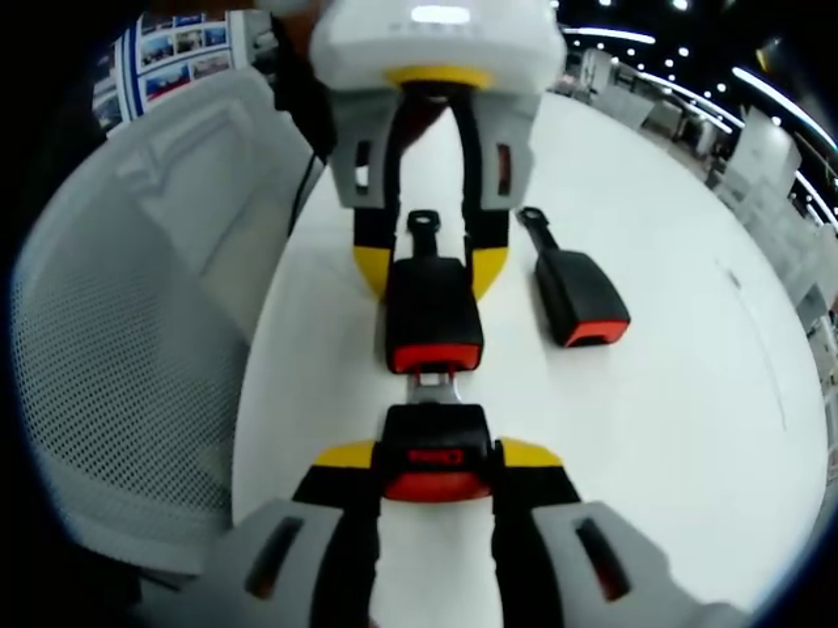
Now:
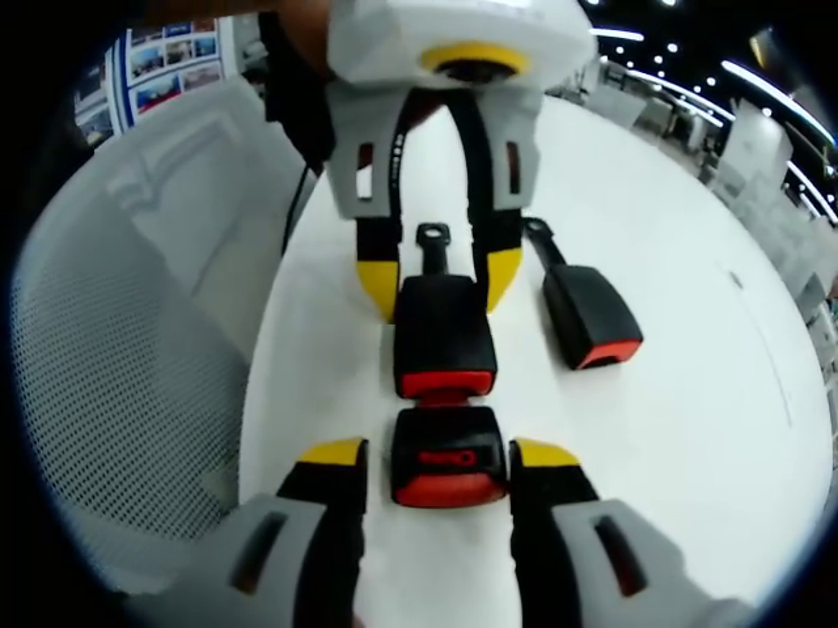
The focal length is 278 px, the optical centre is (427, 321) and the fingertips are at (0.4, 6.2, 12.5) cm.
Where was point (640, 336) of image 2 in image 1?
[628, 317]
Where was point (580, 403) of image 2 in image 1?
[567, 382]
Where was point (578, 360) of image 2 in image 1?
[564, 337]
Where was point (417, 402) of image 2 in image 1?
[407, 380]
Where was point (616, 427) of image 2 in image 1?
[602, 407]
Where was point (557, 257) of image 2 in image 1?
[550, 242]
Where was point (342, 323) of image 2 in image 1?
[339, 304]
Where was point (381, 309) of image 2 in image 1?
[375, 290]
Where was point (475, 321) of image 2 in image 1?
[464, 299]
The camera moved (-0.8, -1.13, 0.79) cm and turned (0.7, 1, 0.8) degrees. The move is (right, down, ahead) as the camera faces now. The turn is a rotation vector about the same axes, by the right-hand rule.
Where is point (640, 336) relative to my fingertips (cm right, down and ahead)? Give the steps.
Same point in image 1: (628, 317)
Lens distortion: too large to triangulate
Estimated depth ≈ 13.3 cm
Right of the camera ≈ 13.1 cm
Down from the camera ≈ 1.0 cm
Offset = (right, down, depth) - fingertips = (13.1, 1.0, 13.3) - (0.4, 6.2, 12.5) = (12.7, -5.2, 0.8) cm
Between the fingers? no
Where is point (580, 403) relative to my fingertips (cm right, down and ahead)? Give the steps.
Same point in image 1: (567, 382)
Lens distortion: too large to triangulate
Estimated depth ≈ 14.2 cm
Right of the camera ≈ 9.1 cm
Down from the camera ≈ 4.9 cm
Offset = (right, down, depth) - fingertips = (9.1, 4.9, 14.2) - (0.4, 6.2, 12.5) = (8.7, -1.3, 1.7) cm
Between the fingers? no
